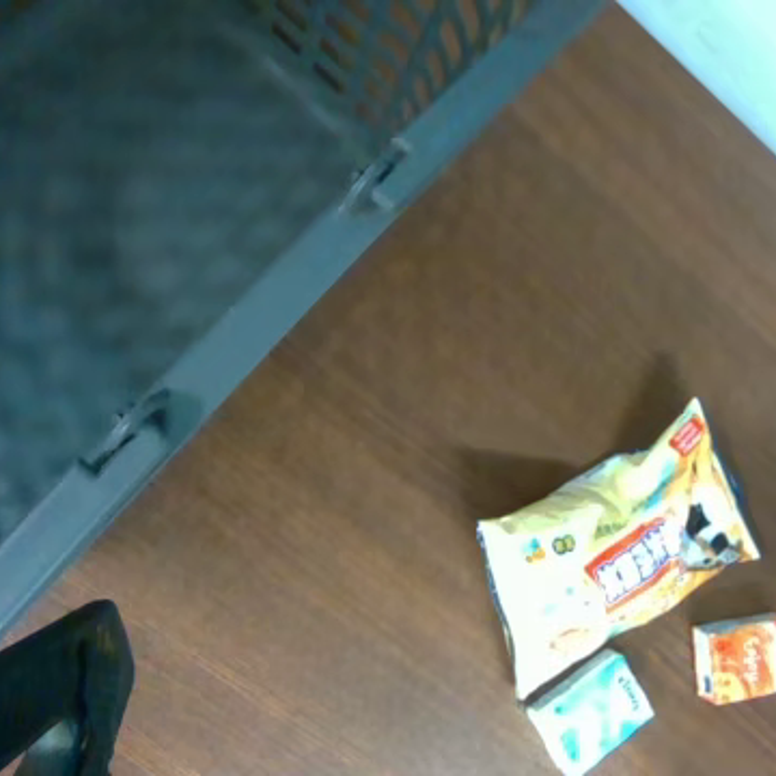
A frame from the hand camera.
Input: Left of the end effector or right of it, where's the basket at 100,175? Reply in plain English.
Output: To center on the basket at 100,175, the arm must translate left.
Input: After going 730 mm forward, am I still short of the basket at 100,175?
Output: nope
